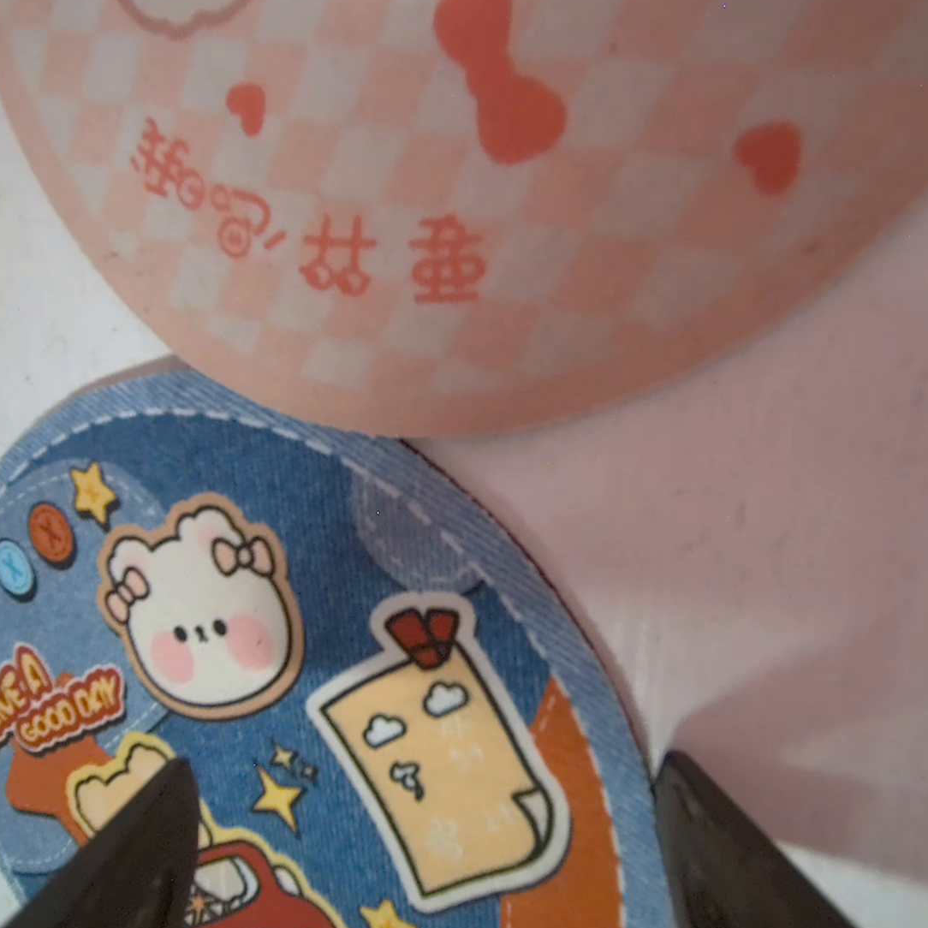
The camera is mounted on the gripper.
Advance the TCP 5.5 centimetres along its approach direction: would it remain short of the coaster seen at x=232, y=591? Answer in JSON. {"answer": false}
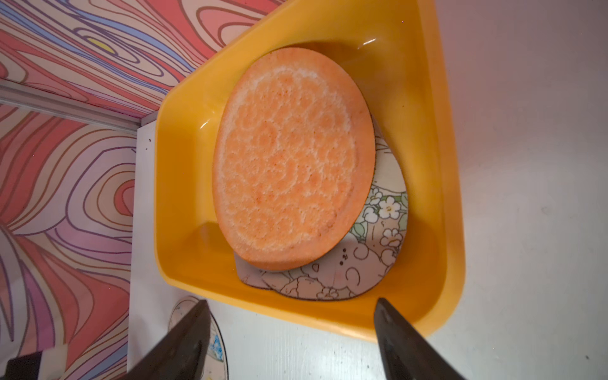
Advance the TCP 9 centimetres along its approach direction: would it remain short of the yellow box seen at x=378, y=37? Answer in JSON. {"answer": true}
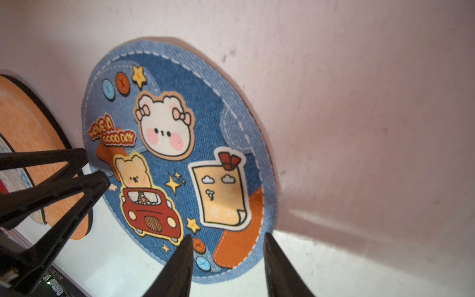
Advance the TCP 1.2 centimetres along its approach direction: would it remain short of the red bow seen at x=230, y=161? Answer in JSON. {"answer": true}
